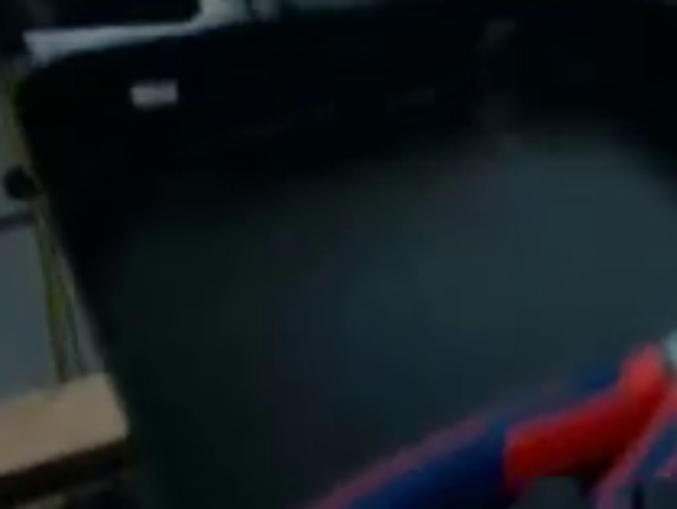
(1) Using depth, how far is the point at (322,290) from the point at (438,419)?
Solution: 2.7 inches.
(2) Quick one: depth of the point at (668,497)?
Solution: 3.7 inches.
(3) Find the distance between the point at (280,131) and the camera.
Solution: 15.3 inches.
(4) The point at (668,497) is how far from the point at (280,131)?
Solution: 12.0 inches.
